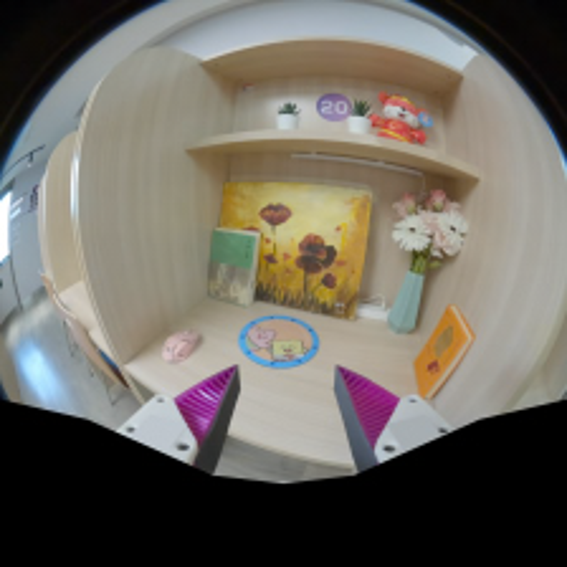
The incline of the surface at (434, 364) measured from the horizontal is 83 deg.
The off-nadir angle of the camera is 64 deg.
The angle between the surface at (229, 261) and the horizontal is 76 deg.
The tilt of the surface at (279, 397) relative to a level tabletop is 0 deg.
